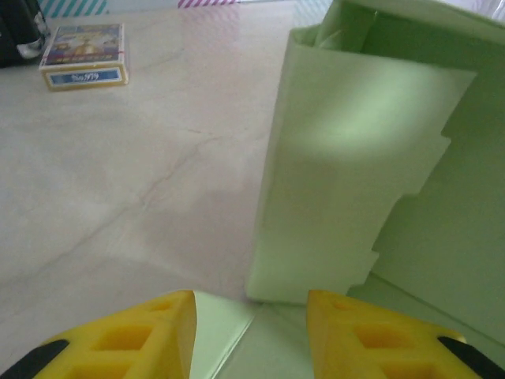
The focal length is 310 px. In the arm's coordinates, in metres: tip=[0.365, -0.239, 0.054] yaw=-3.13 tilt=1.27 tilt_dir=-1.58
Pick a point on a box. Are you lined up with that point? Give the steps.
Box: at (84, 57)
Spot straight below the gripper: (244, 350)
Offset right in the picture ≈ -0.128 m
Offset up in the picture ≈ 0.204 m
Picture right, in the arm's axes = (cos(yaw), sin(yaw)) = (cos(-3.13), sin(-3.13)) = (-1.000, -0.012)
Picture up, in the arm's axes = (-sin(yaw), cos(yaw)) = (0.012, -1.000)
Move = offset right * picture right + offset up * picture up = -0.128 * (-1.000, -0.012) + 0.204 * (0.012, -1.000) = (0.130, -0.202) m
New position = tip + move = (0.365, -0.239) + (0.130, -0.202) = (0.495, -0.441) m
Length of the move = sqrt(0.130^2 + (-0.202)^2) = 0.240 m
Lined up (within 0.02 m)? 0.240 >= 0.02, so no
